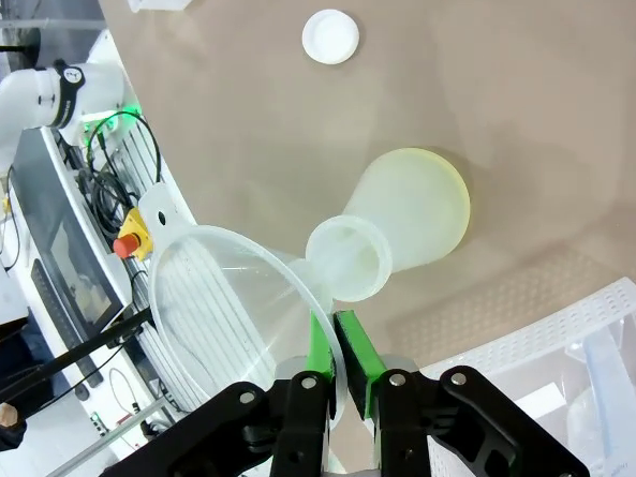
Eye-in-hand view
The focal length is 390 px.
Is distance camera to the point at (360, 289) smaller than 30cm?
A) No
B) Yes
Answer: B) Yes
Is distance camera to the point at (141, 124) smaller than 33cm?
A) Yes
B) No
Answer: B) No
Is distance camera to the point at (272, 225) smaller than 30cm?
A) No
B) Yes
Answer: A) No
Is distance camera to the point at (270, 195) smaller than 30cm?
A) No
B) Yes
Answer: A) No
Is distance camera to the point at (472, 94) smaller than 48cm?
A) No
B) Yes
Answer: B) Yes
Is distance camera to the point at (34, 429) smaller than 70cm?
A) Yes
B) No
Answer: B) No
